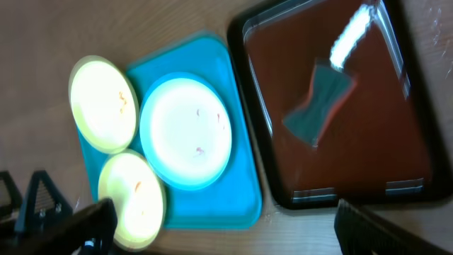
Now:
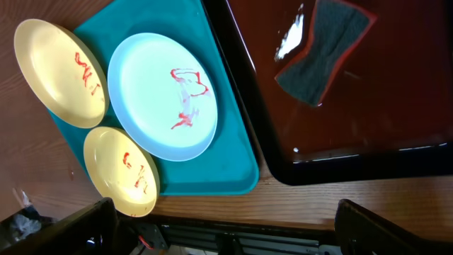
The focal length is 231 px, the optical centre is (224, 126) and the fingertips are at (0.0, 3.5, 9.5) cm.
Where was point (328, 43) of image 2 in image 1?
[322, 98]
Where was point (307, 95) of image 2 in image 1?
[307, 137]
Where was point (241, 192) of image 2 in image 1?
[243, 226]
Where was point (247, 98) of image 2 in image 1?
[258, 137]
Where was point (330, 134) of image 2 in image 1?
[325, 173]
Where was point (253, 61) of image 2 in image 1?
[266, 106]
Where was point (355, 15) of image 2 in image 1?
[341, 79]
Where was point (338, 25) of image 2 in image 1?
[330, 85]
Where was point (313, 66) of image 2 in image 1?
[312, 113]
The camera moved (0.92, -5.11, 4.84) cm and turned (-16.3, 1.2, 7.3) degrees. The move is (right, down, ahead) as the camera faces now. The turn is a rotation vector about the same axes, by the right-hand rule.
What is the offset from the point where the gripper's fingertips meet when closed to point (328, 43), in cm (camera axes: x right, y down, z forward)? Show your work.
In image 1: (322, 98)
Lens distortion: small
With the camera's turn undone = (322, 98) rotated by (16.3, -1.2, -7.3) degrees = (316, 14)
Shift in y = 14 - 43 = -29 px
Pixels from centre = 14 - 126 = -112 px
Depth = (focal length * move down - pixels from centre * move ahead) / shift = (231 * (-5.11) - (-112) * 4.84) / (-29) = (-1180.41 - (-542.08)) / (-29) = -638.33 / (-29) = 22.0 cm
Right of the camera = (x - centre x) * depth / focal length = (328 - 224) * 22.0 / 231 = 9.9 cm
Down from the camera = (y - centre y) * depth / focal length = (43 - 126) * 22.0 / 231 = -7.9 cm
Offset = (right, down, depth) - fingertips = (9.9, -7.9, 22.0) - (0.0, 3.5, 9.5) = (9.9, -11.4, 12.5) cm
Would closing now pinch that exact spot? no
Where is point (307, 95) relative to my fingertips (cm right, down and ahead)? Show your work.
In image 1: (307, 137)
Lens distortion: small
With the camera's turn undone = (307, 137) rotated by (16.3, -1.2, -7.3) degrees = (301, 60)
Shift in y = 60 - 95 = -35 px
Pixels from centre = 60 - 126 = -66 px
Depth = (focal length * move down - pixels from centre * move ahead) / shift = (231 * (-5.11) - (-66) * 4.84) / (-35) = (-1180.41 - (-319.44)) / (-35) = -860.97 / (-35) = 24.6 cm
Right of the camera = (x - centre x) * depth / focal length = (307 - 224) * 24.6 / 231 = 8.8 cm
Down from the camera = (y - centre y) * depth / focal length = (95 - 126) * 24.6 / 231 = -3.3 cm
Offset = (right, down, depth) - fingertips = (8.8, -3.3, 24.6) - (0.0, 3.5, 9.5) = (8.8, -6.8, 15.1) cm
Would closing now pinch that exact spot? no
